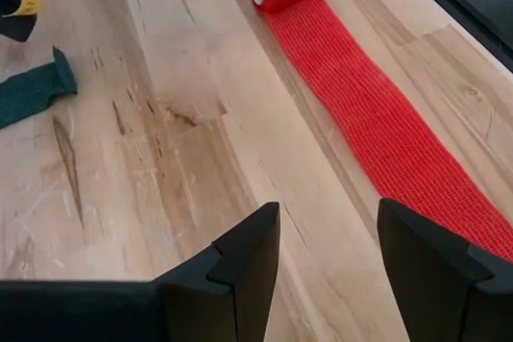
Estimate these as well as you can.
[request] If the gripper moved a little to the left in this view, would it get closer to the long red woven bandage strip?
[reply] No
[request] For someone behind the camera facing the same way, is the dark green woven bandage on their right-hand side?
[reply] No
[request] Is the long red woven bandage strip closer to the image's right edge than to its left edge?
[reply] Yes
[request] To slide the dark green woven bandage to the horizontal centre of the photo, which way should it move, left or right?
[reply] Right
